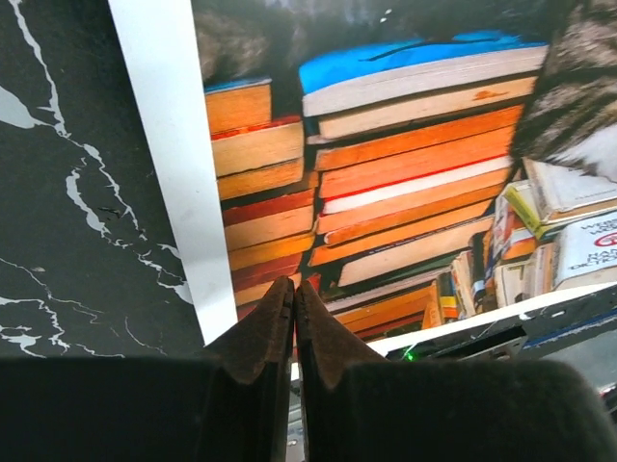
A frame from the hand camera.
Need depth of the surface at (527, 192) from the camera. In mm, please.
193 mm.
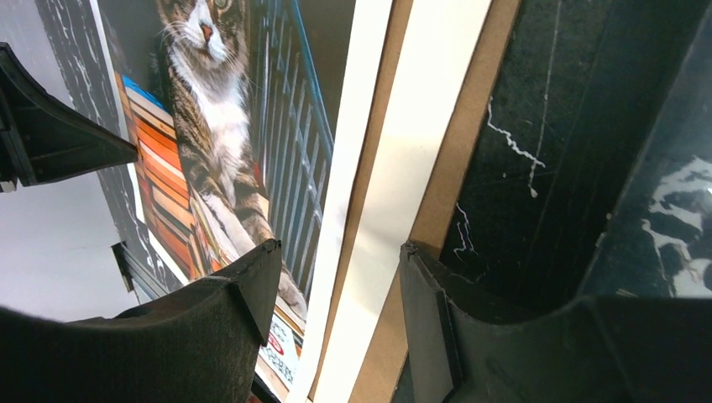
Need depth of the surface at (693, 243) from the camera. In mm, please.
90 mm.
